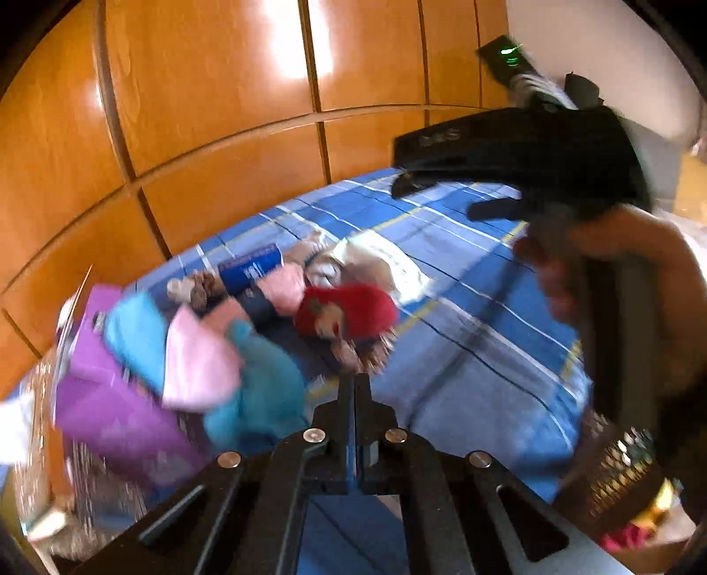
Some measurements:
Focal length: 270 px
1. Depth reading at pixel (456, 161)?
107 millimeters.
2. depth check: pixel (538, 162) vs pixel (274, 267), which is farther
Pixel (274, 267).
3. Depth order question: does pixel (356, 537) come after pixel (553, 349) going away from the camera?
No.
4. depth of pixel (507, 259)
313 millimeters.
